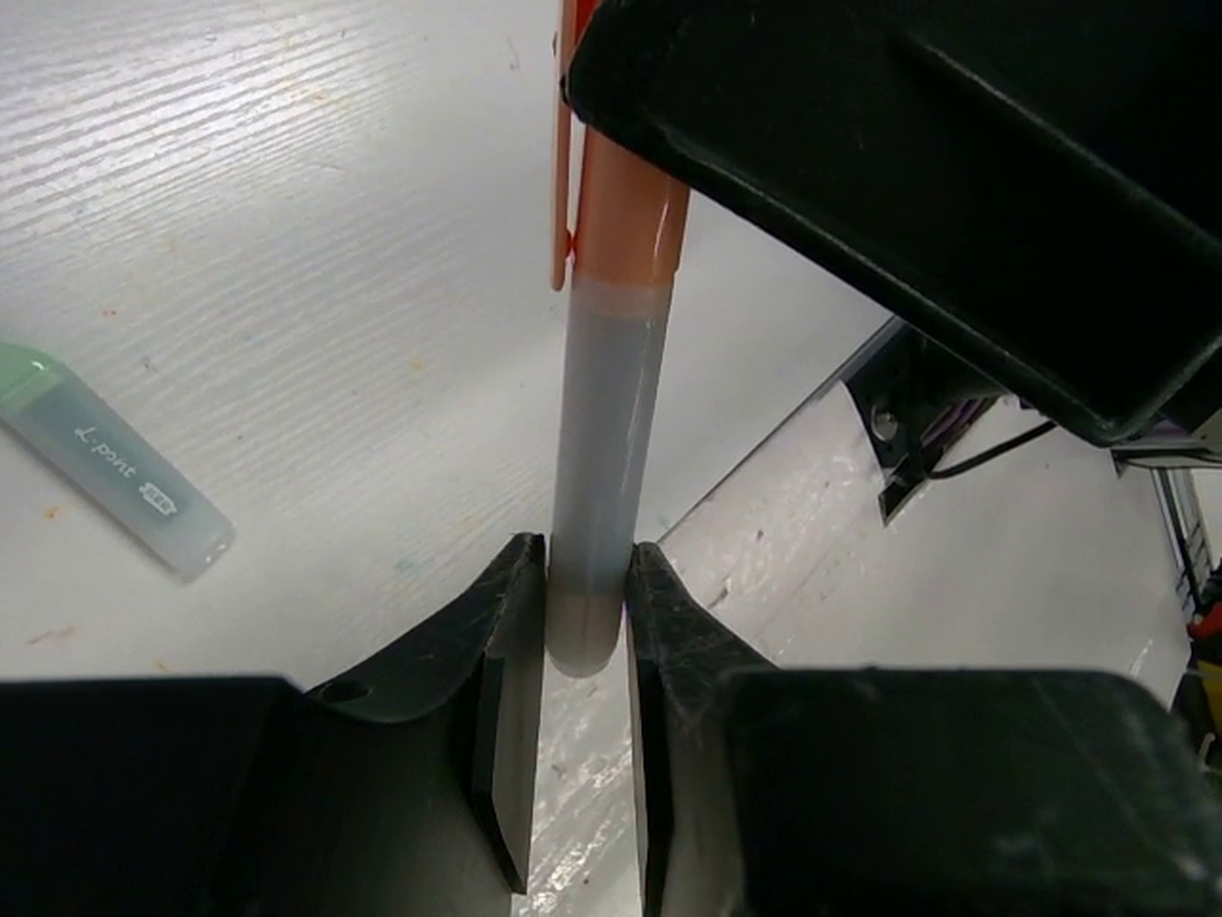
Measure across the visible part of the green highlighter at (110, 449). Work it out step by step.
Real size ≈ 2.4 cm
Edges: (79, 486), (130, 426)
Size in pixels = √((130 − 79)² + (486 − 426)²) = 79 px
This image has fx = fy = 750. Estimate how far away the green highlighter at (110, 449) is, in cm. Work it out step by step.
Distance from the camera = focal length × real size ÷ size in pixels = 750 × 2.4 ÷ 79 = 22.8 cm
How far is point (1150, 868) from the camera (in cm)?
3.0
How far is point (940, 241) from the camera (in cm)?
8.7
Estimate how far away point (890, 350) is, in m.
0.521
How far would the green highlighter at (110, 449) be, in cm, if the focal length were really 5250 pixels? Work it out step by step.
Distance from the camera = focal length × real size ÷ size in pixels = 5250 × 2.4 ÷ 79 = 159.5 cm
